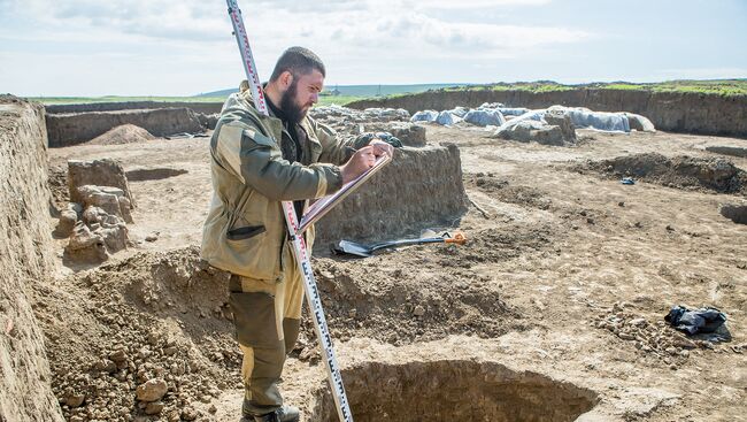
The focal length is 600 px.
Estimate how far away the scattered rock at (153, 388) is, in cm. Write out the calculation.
Edge pixels: (135, 396), (167, 385)
True size: about 20.8 cm
Size in pixels = sqrt((167 - 135)^2 + (396 - 385)^2) = 34 px
Depth = focal length * true size / size in pixels = 600 * 20.8 / 34 = 367.1 cm
